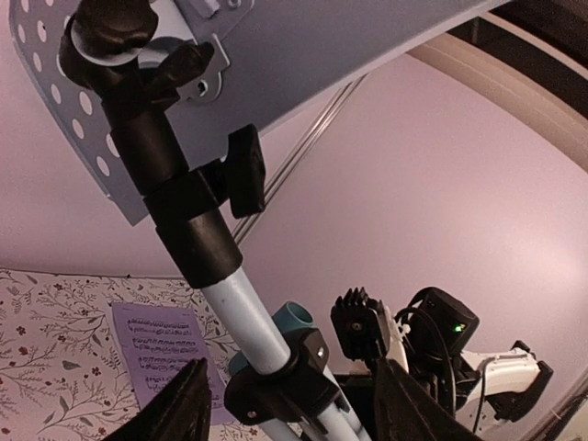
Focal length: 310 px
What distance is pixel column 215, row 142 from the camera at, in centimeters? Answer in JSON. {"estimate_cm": 14.1}
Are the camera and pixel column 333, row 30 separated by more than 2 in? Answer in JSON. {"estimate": true}
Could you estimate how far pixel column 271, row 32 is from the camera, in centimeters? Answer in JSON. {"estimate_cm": 9.8}
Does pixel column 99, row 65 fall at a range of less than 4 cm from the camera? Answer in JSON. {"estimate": false}
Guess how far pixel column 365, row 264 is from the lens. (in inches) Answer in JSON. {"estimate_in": 31.3}
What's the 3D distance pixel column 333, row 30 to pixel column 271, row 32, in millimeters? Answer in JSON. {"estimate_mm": 24}
